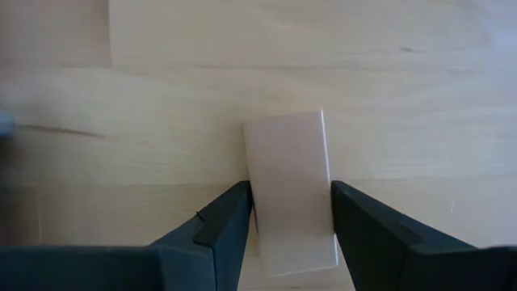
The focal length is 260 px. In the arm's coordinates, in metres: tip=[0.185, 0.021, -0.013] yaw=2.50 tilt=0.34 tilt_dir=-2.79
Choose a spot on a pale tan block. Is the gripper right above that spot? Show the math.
Pale tan block: pixel (291, 190)
Going straight down, the gripper lands at: (285, 193)
Offset right in the image ≈ -0.002 m
Offset up in the image ≈ 0.005 m
Image right, in the arm's axes = (cos(yaw), sin(yaw)) = (cos(2.50), sin(2.50)) = (-0.801, 0.598)
Image up, in the arm's axes = (-sin(yaw), cos(yaw)) = (-0.598, -0.801)
Move = offset right × image right + offset up × image up = -0.002 × (-0.801, 0.598) + 0.005 × (-0.598, -0.801) = (-0.001, -0.005) m
Target = tip + move = (0.185, 0.021) + (-0.001, -0.005) = (0.184, 0.016) m
Length of the move = √((-0.001)² + (-0.005)²) = 0.005 m
Lined up (within 0.02 m)? 0.005 < 0.02, so yes
